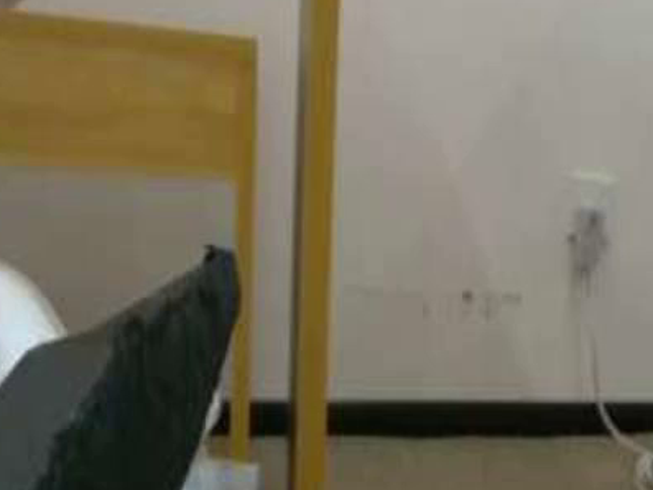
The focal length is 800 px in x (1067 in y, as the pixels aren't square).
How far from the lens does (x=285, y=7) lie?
1.332m

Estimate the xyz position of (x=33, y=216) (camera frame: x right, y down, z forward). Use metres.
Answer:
(-0.456, -0.034, 1.415)

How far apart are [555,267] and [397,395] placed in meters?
0.344

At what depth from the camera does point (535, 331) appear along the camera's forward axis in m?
1.451

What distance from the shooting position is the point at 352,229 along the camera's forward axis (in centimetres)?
141.4

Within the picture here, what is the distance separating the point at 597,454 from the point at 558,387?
126 millimetres

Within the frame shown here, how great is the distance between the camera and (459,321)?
1440mm

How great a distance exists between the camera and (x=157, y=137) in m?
0.711

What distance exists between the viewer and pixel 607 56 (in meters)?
1.401

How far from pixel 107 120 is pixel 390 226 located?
770mm

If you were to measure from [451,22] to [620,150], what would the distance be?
370 millimetres

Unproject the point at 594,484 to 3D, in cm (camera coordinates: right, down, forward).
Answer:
(45.5, 30.5, 128.4)

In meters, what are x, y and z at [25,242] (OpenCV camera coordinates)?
(-0.470, -0.002, 1.419)

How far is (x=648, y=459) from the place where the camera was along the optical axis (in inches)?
50.36

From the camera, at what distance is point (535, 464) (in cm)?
134.6

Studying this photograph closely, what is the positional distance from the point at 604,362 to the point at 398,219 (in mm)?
459

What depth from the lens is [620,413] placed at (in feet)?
4.867

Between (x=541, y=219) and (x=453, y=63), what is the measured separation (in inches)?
10.64
